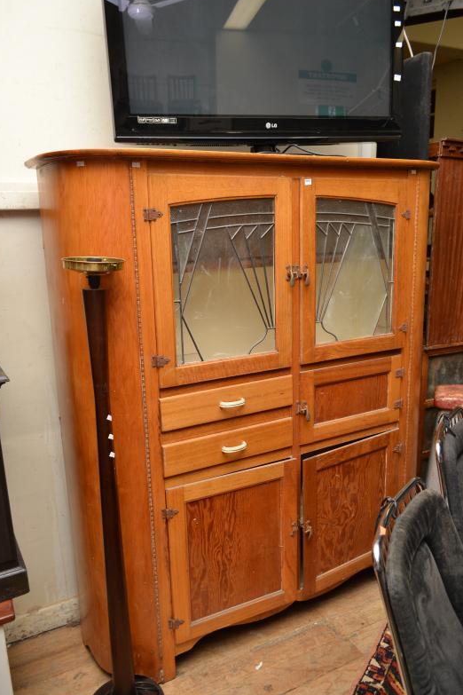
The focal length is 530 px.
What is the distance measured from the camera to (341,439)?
1.92 metres

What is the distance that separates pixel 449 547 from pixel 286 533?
3.14ft

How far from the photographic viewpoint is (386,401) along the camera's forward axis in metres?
2.00

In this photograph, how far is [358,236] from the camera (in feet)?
6.10

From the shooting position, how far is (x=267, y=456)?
178cm

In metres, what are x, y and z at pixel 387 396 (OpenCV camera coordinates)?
(0.58, 0.18, 2.00)

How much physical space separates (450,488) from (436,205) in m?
1.39

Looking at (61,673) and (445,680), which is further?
(61,673)

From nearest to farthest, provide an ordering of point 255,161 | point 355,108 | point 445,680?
1. point 445,680
2. point 255,161
3. point 355,108

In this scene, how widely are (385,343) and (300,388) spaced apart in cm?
38

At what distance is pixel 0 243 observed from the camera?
173 cm

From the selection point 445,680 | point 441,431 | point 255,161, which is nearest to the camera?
point 445,680

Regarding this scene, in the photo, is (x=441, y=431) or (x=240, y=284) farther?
(x=240, y=284)

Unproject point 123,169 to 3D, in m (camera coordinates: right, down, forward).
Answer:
(-0.29, -0.48, 1.43)

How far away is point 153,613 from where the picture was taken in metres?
1.65

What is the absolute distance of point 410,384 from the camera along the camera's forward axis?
6.68ft

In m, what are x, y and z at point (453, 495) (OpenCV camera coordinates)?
(0.48, 0.32, 1.14)

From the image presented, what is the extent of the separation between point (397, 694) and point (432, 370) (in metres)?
1.23

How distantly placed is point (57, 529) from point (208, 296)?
3.38 ft

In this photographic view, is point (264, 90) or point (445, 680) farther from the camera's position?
point (264, 90)

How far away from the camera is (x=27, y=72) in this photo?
1673 millimetres

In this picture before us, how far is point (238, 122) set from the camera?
1713 mm

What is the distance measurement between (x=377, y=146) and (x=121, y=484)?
1.68m
